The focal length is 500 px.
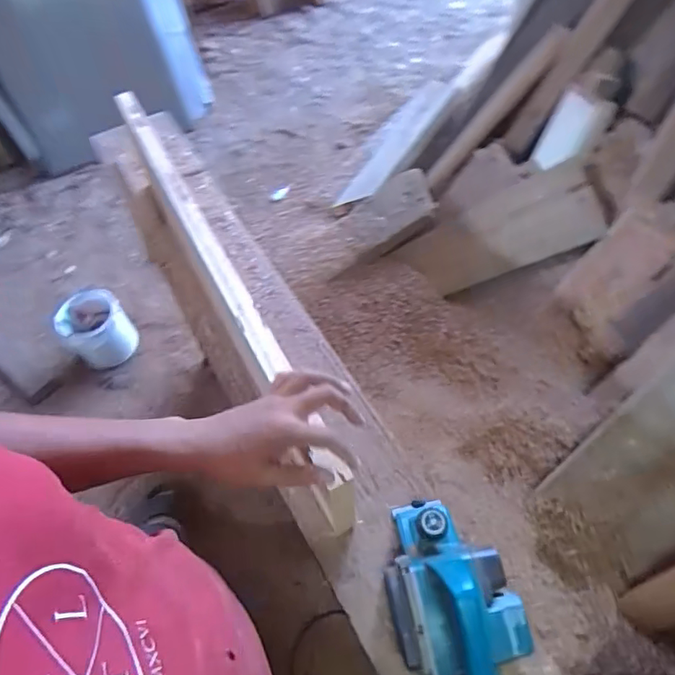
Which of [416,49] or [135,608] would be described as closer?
[135,608]

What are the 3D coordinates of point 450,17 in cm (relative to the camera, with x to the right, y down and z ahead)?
(54.9, -155.8, 244.4)

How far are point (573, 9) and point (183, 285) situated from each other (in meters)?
1.114

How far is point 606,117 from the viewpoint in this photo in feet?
3.838

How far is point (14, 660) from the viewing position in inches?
8.18

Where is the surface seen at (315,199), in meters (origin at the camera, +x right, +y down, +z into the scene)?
(-0.081, -0.520, 1.894)

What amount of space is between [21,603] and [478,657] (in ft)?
1.628

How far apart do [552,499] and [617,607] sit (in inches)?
9.05

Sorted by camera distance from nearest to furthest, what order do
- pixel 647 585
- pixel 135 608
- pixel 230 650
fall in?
pixel 135 608
pixel 230 650
pixel 647 585

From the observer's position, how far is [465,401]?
1321 millimetres

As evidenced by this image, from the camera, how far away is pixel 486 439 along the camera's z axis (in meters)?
1.223

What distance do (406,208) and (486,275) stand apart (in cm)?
32.2

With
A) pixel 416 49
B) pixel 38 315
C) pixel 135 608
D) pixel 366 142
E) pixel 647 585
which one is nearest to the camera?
pixel 135 608

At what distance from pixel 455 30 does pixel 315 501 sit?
2.495 metres

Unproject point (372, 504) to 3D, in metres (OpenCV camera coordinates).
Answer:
(0.053, 0.252, 0.761)

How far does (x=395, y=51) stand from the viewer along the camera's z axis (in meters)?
2.490

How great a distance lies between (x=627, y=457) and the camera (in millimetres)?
970

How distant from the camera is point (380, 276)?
4.960 feet

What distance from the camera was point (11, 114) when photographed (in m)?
2.207

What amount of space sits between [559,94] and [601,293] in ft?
1.668

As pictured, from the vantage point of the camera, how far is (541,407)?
1134 mm

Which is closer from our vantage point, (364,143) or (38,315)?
(38,315)
